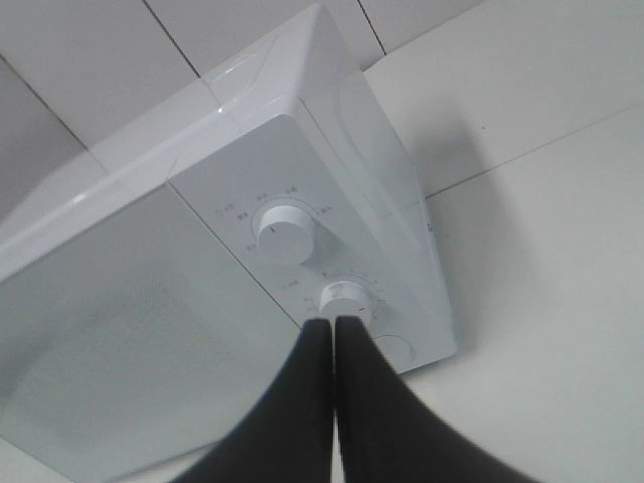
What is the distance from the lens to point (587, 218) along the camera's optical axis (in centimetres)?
35.0

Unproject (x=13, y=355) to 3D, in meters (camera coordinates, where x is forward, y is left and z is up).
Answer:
(0.311, 0.189, -0.081)

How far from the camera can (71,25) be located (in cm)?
79.0

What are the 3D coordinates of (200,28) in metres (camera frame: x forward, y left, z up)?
(0.798, 0.191, 0.307)

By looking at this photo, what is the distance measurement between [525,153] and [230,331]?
30.4 cm

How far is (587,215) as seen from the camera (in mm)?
351

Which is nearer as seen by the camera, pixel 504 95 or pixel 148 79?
pixel 504 95

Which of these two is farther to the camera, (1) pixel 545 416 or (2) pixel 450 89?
(2) pixel 450 89

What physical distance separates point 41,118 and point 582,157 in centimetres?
84.0

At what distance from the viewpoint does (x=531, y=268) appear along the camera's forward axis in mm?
340

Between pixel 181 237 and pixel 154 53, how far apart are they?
0.661 m

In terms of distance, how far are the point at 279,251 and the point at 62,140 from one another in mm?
802

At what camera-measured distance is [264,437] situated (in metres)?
0.072

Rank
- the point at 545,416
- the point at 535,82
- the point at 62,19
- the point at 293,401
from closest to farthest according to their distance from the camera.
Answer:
1. the point at 293,401
2. the point at 545,416
3. the point at 535,82
4. the point at 62,19

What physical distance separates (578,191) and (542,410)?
17.9 cm

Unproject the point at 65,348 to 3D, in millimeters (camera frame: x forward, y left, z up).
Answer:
(307, 155, -76)

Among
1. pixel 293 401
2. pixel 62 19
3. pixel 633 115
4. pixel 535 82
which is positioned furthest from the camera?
pixel 62 19

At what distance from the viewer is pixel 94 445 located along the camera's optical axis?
0.371 metres

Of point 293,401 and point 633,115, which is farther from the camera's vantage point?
point 633,115

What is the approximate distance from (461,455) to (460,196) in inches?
15.54

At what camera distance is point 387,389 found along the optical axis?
84 mm

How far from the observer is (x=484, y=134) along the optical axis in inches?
19.81

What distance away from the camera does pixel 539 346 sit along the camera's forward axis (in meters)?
0.294
